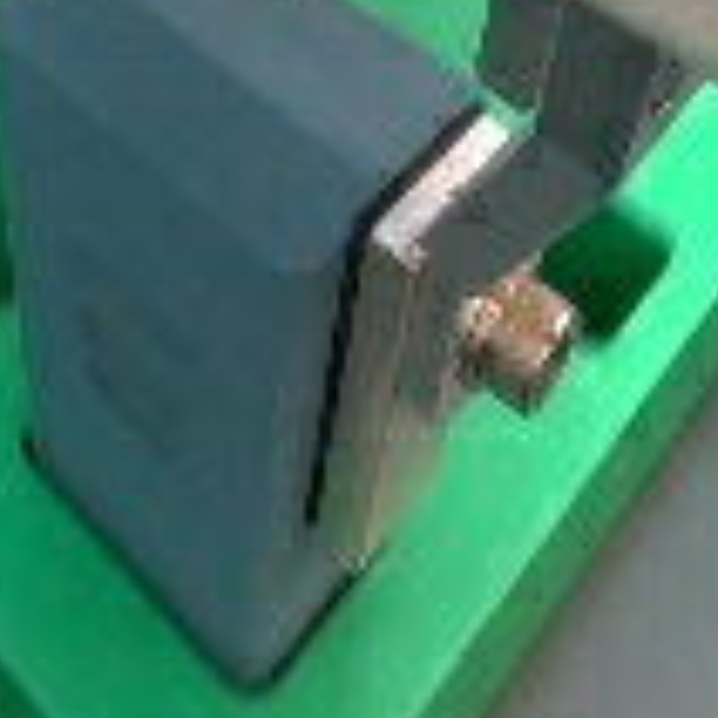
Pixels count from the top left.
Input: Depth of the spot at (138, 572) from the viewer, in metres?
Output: 0.149
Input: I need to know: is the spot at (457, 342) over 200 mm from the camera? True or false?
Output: false
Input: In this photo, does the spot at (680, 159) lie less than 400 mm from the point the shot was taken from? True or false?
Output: true
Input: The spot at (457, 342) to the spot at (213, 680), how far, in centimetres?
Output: 5.5
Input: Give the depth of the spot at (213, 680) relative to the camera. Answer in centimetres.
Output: 14.3
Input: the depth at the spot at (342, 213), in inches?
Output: 4.3
